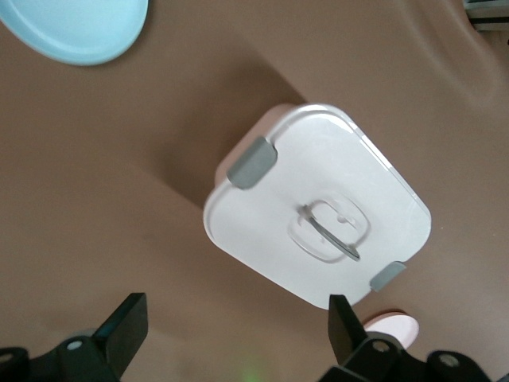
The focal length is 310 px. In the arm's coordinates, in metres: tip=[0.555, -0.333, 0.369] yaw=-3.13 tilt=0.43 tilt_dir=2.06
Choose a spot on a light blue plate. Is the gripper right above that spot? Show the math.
Light blue plate: pixel (78, 32)
Spot straight below the gripper: (201, 131)
Error right in the picture ≈ -0.144 m
Error up in the picture ≈ 0.145 m
Picture right, in the arm's axes = (cos(yaw), sin(yaw)) = (cos(-3.13), sin(-3.13)) = (-1.000, -0.012)
Picture up, in the arm's axes = (-sin(yaw), cos(yaw)) = (0.012, -1.000)
Move = error right × picture right + error up × picture up = -0.144 × (-1.000, -0.012) + 0.145 × (0.012, -1.000) = (0.146, -0.143) m
Target = tip + move = (0.555, -0.333) + (0.146, -0.143) = (0.701, -0.476) m
Length of the move = √(0.146² + (-0.143)²) = 0.204 m
Lined up (within 0.02 m)? 0.204 ≥ 0.02, so no
